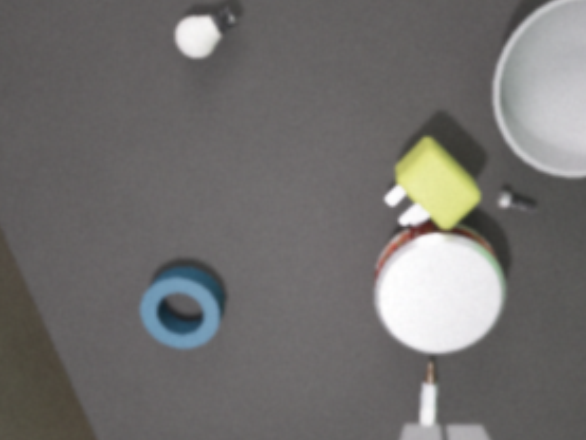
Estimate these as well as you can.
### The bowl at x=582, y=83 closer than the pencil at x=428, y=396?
yes

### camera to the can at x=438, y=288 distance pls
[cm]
Close to 42.2 centimetres.

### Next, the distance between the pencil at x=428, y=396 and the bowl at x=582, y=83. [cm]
Just about 24.0 centimetres.

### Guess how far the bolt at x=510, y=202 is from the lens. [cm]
It's 42.5 centimetres away.

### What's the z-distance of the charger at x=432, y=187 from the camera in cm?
39.6 centimetres, roughly.

